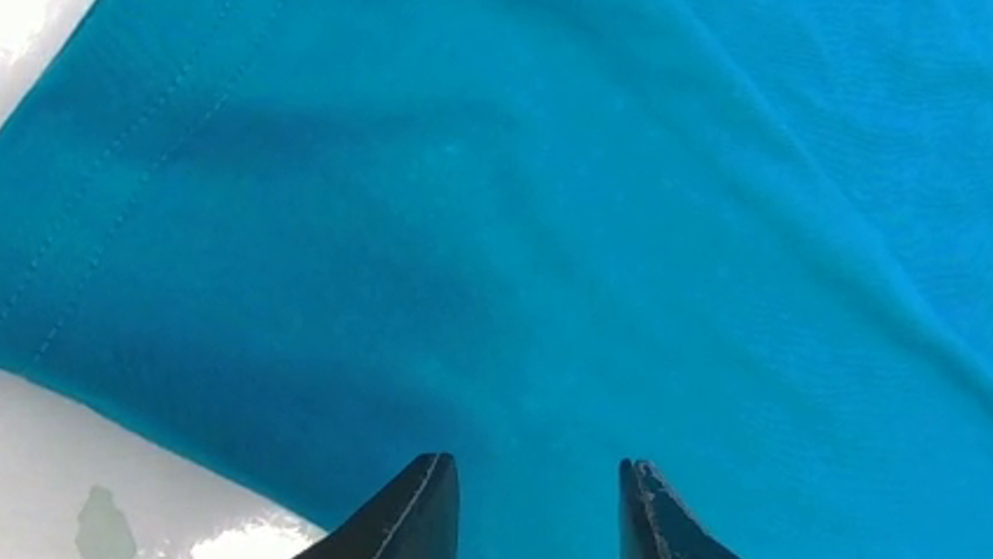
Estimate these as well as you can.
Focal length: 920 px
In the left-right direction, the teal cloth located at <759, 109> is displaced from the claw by 0.049 m to the right.
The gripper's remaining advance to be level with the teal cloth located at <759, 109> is 0.098 m.
